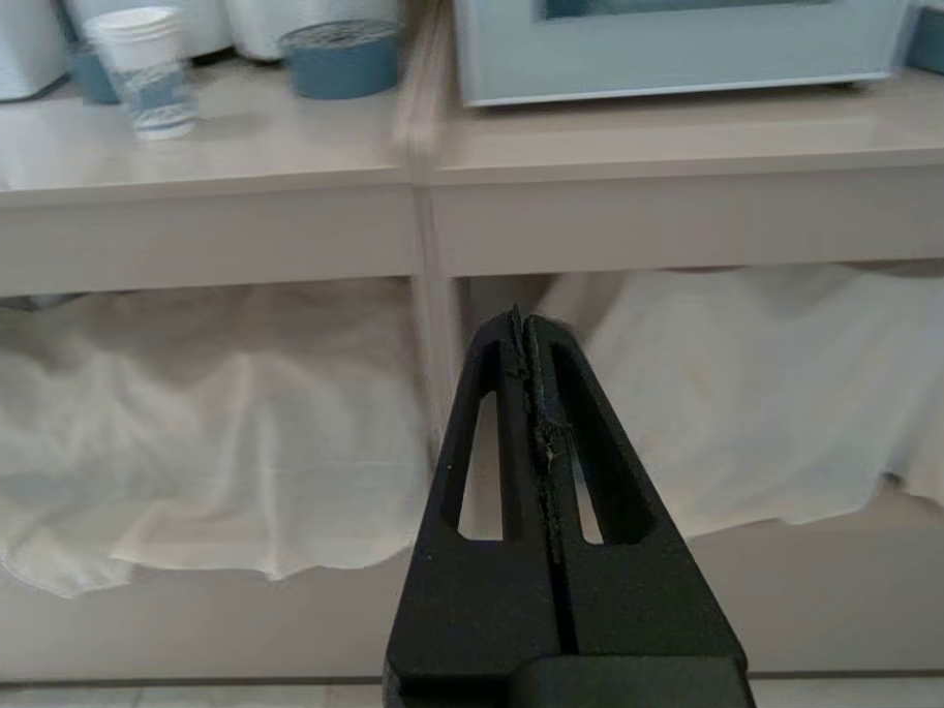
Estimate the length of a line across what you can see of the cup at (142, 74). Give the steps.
Actual span ≈ 6.5 cm
Edges: (109, 80), (185, 68)
Apparent span = √((185 − 109)² + (80 − 68)²) = 77 px
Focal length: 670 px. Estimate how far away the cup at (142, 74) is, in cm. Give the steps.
Distance = focal length × actual span / apparent span = 670 × 6.5 / 77 = 56.6 cm
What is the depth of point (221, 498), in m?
0.86
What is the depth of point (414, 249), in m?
0.59
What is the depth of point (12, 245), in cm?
58.7
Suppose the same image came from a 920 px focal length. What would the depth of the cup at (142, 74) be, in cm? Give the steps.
Distance = focal length × actual span / apparent span = 920 × 6.5 / 77 = 77.7 cm
